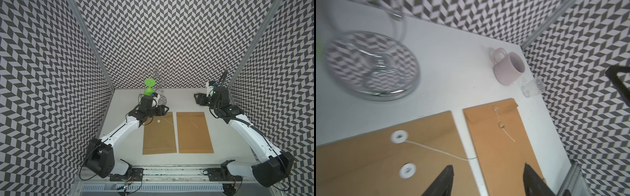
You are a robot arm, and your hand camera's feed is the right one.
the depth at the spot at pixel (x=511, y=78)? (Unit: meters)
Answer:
0.413 meters
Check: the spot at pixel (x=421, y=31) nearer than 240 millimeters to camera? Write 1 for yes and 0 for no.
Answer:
0
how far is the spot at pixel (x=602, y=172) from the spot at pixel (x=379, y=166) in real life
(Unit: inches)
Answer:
33.5 inches
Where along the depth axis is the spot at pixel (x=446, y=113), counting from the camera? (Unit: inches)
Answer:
11.9 inches
